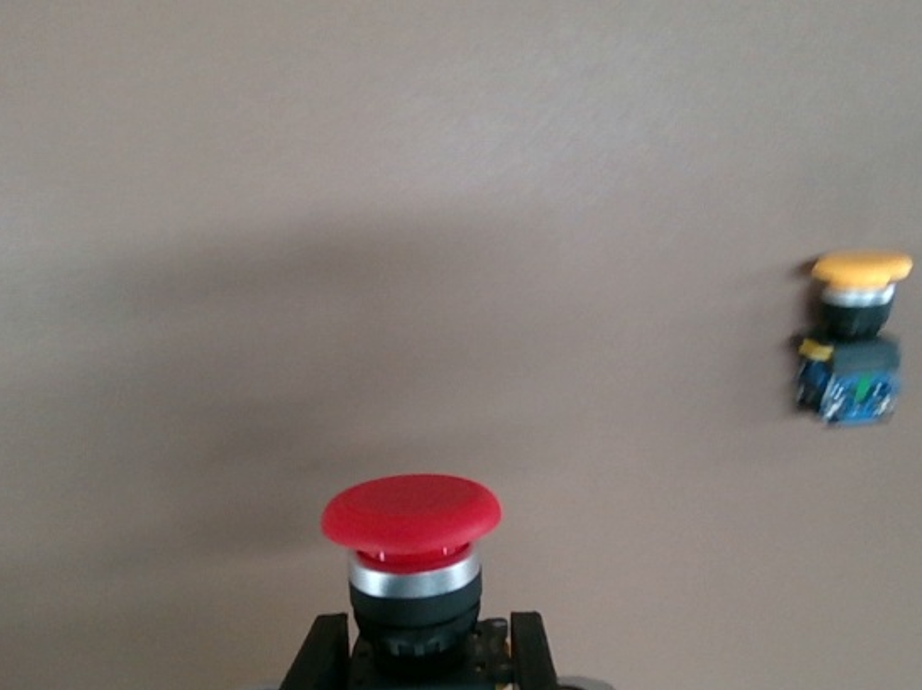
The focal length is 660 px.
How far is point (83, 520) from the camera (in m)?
0.34
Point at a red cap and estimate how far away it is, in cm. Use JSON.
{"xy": [411, 514], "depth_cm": 13.7}
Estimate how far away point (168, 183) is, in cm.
28.8
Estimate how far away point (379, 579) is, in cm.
13.4
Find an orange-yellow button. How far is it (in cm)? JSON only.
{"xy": [851, 335], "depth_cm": 29.9}
